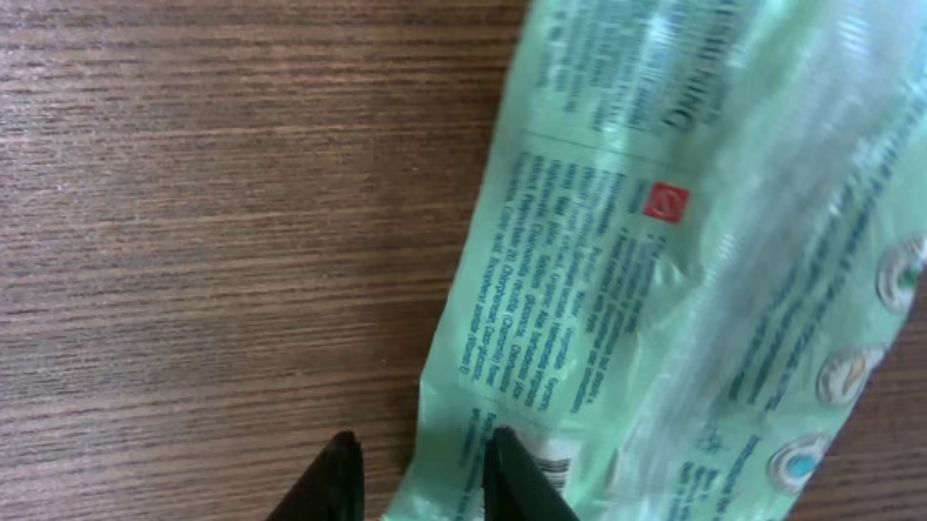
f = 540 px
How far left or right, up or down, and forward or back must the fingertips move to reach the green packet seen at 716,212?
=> 52 mm to the right / 40 mm up / 19 mm forward.
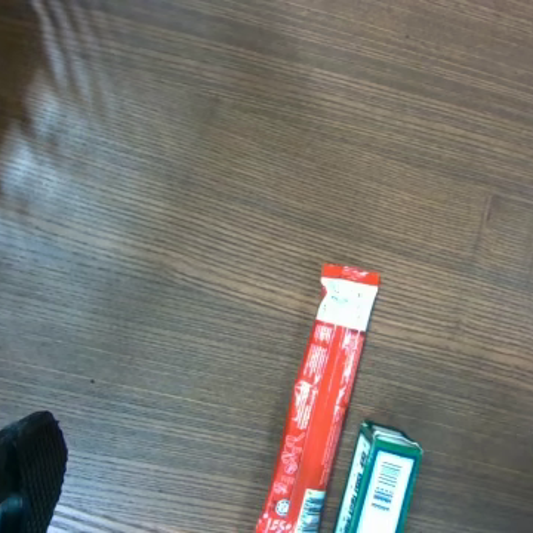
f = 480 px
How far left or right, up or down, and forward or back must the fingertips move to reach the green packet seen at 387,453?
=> 39 mm to the right / 104 mm down / 92 mm forward.
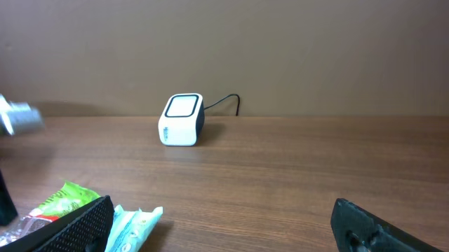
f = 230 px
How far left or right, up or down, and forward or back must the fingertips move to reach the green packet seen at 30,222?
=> 259 mm to the left / 175 mm down / 148 mm forward.
